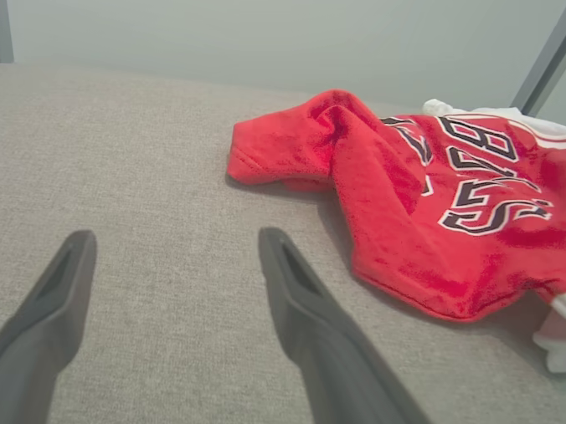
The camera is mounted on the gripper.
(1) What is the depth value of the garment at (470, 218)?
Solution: Depth: 0.281m.
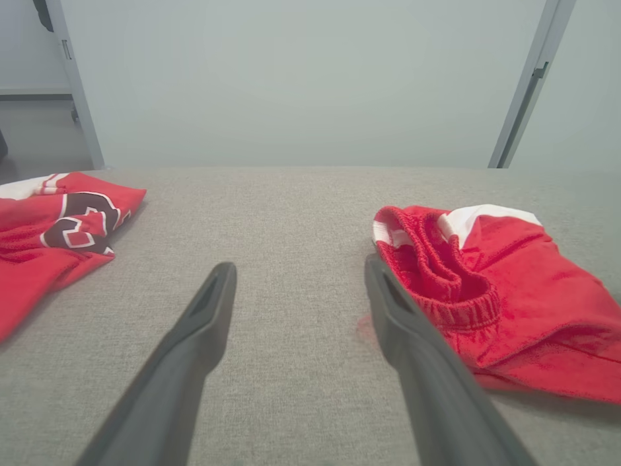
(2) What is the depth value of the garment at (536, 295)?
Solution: Depth: 0.208m.
